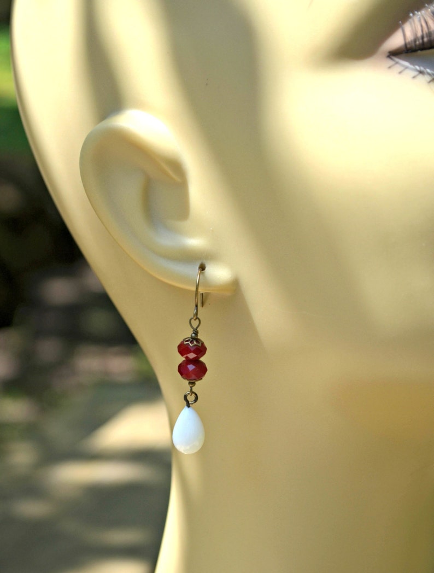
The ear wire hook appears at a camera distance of 0.25 meters.
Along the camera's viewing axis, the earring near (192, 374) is 0.25 meters out.
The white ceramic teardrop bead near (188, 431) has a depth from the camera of 0.26 meters.
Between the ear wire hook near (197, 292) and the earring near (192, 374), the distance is 0.02 meters.
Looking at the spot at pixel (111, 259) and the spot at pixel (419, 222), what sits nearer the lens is the spot at pixel (419, 222).
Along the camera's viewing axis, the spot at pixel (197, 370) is 0.25 meters out.
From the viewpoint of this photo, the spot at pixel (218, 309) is 0.26 meters away.
